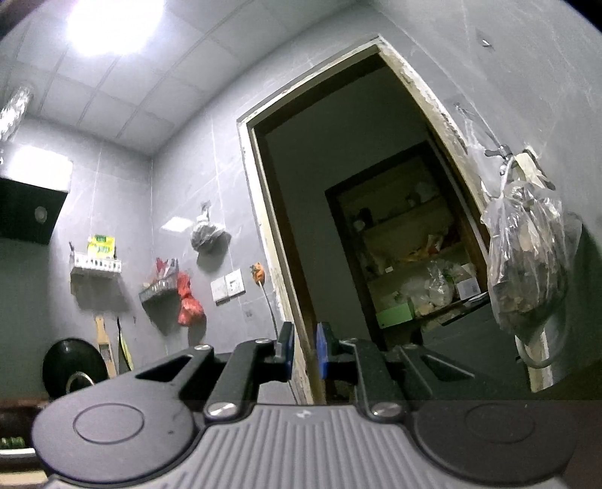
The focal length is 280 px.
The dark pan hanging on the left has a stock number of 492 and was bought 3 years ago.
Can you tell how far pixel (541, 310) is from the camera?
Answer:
0.340 m.
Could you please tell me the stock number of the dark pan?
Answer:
It is 492.
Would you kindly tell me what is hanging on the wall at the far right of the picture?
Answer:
It is a clear plastic bag with something inside it.
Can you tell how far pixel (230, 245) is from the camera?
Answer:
1.103 m.
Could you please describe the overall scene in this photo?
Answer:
This is a low, tilted view of a room with grey walls, a bright panel light in the ceiling and an open doorway leading to a darker space with shelves. A dark pan and some utensils hang on the left, with small wall racks and plastic bags nearby. The dark gripper fills the bottom of the view.
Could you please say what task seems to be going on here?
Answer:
No clear task; the gripper isn't visibly holding anything.
